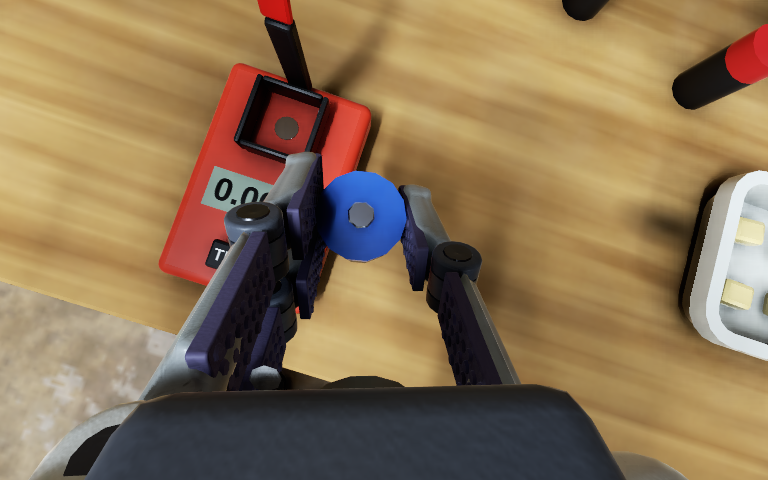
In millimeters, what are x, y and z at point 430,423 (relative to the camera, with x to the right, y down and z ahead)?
(3, 11, 21)

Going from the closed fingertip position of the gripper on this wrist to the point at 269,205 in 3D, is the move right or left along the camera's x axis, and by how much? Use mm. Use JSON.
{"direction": "left", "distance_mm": 23}

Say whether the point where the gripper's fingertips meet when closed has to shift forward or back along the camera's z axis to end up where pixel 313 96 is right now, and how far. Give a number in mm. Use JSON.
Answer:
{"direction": "forward", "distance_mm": 79}

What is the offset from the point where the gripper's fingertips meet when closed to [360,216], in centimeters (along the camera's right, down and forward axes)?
(0.1, -0.2, -1.3)

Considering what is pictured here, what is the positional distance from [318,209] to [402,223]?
0.100 ft

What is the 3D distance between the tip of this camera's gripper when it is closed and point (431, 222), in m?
0.030

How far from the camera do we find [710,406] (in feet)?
0.865

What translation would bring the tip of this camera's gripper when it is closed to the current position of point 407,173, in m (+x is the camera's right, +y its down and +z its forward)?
(0.027, -0.045, 0.126)

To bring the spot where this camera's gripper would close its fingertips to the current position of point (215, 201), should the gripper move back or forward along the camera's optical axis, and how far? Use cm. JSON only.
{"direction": "forward", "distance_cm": 8.5}

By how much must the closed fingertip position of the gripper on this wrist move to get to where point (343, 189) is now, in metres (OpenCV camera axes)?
(-0.006, -0.012, -0.011)

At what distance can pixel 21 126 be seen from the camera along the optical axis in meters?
0.241

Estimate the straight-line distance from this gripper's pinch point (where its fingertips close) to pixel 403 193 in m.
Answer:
0.022

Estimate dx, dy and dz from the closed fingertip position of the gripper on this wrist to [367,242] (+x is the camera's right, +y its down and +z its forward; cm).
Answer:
(0.3, 0.7, -1.2)

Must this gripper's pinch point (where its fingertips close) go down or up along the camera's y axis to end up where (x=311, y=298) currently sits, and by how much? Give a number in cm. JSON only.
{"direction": "down", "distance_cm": 2.6}

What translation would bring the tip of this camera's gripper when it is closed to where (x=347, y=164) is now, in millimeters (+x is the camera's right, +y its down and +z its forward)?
(-15, -44, 94)

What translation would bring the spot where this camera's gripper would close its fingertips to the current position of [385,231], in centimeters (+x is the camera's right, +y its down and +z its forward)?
(1.0, 0.3, -1.1)

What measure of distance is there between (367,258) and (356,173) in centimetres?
3.1

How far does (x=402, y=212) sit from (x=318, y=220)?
30 millimetres

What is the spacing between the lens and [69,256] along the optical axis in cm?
23.8

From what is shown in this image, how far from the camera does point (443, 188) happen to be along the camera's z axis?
0.260 meters
